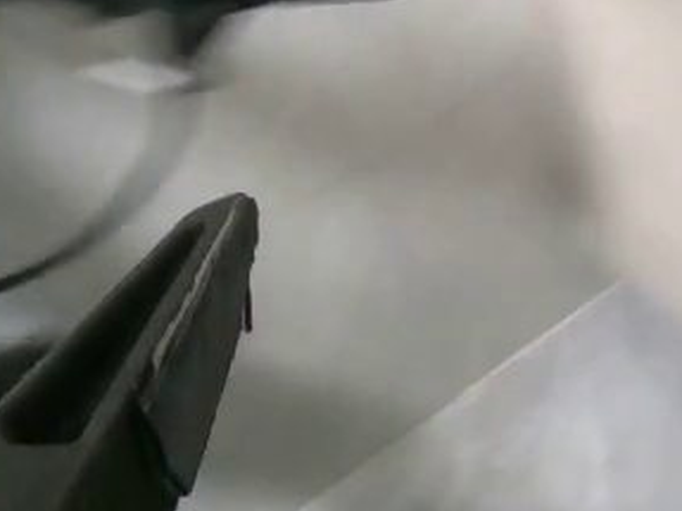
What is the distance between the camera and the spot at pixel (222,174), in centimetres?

70.3

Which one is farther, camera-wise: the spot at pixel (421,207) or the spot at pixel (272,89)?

spot at pixel (421,207)

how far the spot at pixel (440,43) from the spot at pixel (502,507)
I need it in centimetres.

54.9

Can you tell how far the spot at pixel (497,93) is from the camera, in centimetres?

69.5

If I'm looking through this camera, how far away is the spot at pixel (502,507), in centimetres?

89.7

